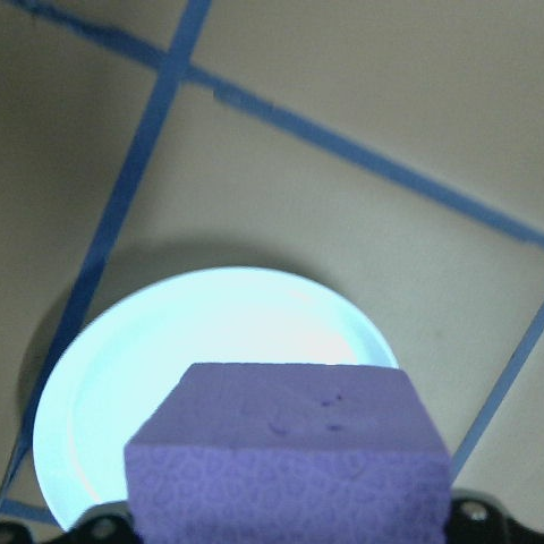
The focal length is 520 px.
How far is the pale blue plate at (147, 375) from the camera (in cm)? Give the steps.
True size ~ 17.6 cm
Opposite edges: (33, 442), (338, 295)
Size in the image = sqrt((338 - 33)**2 + (442 - 295)**2) = 339 px
Distance = focal length * true size / size in the image = 520 * 17.6 / 339 = 27.0 cm
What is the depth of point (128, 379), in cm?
28.1
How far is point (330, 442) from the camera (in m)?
0.109
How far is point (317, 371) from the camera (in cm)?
14.6
